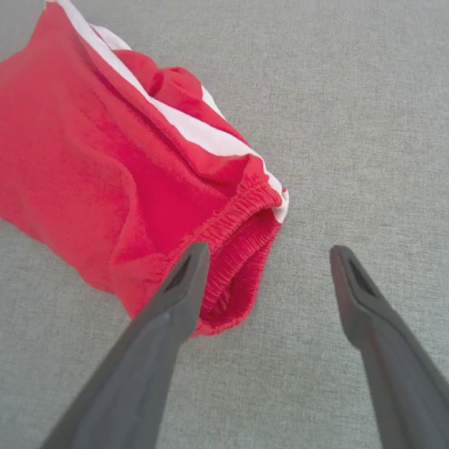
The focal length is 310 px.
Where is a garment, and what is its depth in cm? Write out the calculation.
Pixel: (100, 154)
Edges: (62, 257), (195, 78)
Size in the image = sqrt((195 - 62)^2 + (257 - 78)^2) = 223 px
Actual size: about 15.0 cm
Distance from the camera = focal length * actual size / size in the image = 310 * 15.0 / 223 = 20.9 cm
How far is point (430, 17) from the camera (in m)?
0.268
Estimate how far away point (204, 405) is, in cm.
17.5
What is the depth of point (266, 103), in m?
0.235
